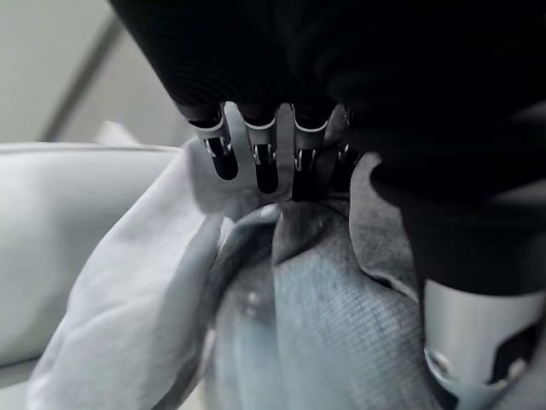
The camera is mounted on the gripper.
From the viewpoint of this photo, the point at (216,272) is 137 millimetres away.
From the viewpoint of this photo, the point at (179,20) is 55 millimetres away.
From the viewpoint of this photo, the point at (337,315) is 95 millimetres away.
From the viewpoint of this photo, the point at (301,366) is 94 millimetres away.
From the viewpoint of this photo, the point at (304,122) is 111 millimetres away.
